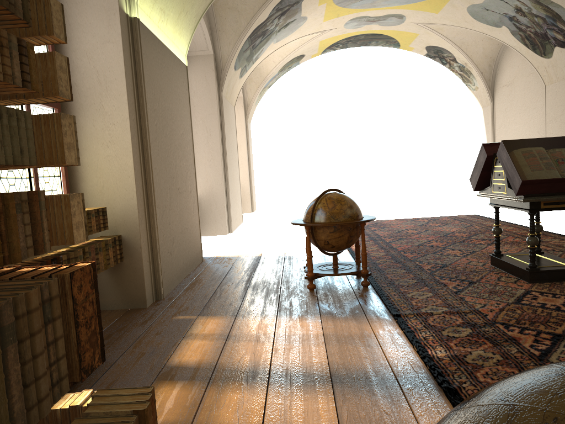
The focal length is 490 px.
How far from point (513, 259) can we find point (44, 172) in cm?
662

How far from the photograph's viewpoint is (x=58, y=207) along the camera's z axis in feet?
8.33

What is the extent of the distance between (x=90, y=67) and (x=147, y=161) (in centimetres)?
141

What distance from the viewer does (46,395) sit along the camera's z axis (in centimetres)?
221

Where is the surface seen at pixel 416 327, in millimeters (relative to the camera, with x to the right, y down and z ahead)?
(1409, 1104, 5131)

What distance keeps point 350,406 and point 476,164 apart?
535cm

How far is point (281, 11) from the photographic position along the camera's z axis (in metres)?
14.7

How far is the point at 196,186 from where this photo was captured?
1006cm

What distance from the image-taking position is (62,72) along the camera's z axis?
2.53 m

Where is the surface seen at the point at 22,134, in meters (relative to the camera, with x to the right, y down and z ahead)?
(-1.20, -0.40, 2.26)

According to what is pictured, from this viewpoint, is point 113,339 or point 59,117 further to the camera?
point 113,339

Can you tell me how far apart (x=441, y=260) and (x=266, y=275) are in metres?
3.07

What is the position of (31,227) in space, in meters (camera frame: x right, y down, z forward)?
(-1.15, 0.02, 2.24)

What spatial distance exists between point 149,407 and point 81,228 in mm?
1013

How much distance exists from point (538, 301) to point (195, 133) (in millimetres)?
10747

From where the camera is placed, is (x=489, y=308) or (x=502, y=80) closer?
(x=489, y=308)

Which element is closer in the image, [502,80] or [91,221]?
[91,221]

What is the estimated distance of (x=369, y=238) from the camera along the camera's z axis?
11.7 meters

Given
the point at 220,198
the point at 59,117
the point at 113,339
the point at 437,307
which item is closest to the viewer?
the point at 59,117

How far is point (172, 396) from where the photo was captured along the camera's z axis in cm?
391

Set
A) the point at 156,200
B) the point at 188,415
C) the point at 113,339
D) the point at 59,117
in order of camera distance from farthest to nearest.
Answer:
the point at 156,200, the point at 113,339, the point at 188,415, the point at 59,117

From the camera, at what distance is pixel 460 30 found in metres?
19.7

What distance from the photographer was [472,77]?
22260 mm
